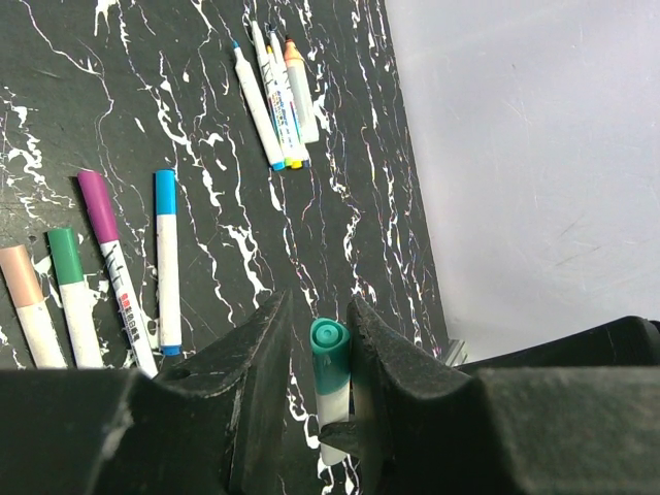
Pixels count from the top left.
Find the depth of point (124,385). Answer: 1.3in.
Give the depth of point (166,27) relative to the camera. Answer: 11.3in.
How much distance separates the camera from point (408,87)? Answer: 24.9in.
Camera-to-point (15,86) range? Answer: 8.3in.
